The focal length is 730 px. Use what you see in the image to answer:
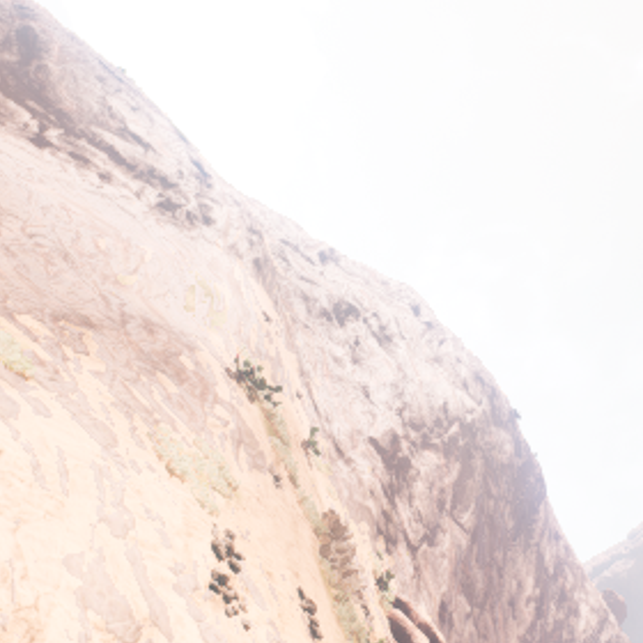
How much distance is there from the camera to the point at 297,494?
1558 cm

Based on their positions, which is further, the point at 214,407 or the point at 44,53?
the point at 44,53

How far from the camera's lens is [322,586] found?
13.5m

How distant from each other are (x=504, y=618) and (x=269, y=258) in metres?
26.3

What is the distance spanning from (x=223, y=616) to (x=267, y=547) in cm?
282

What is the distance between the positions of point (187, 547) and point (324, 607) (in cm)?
494

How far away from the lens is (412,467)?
2970cm

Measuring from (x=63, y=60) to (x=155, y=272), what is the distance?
1022cm

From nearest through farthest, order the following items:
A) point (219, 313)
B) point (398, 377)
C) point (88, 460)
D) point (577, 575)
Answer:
point (88, 460), point (219, 313), point (398, 377), point (577, 575)

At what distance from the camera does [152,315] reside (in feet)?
49.0

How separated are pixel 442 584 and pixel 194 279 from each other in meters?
17.4

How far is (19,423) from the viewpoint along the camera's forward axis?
7714 millimetres

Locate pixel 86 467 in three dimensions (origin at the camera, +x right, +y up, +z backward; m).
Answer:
(-2.28, -1.51, -8.09)

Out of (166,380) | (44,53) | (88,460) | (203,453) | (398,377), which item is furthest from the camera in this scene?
(398,377)

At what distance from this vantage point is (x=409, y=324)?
36.5 metres

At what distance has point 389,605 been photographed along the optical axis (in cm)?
2029

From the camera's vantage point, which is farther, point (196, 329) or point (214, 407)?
point (196, 329)

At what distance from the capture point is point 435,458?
105 ft

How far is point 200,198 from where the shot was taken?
71.3 ft

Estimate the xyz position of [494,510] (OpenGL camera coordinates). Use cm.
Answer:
(918, -1007, -3740)

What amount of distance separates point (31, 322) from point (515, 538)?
131 feet

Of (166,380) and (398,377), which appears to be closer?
(166,380)

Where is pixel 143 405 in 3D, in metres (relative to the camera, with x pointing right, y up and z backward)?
(-2.38, -1.22, -11.12)
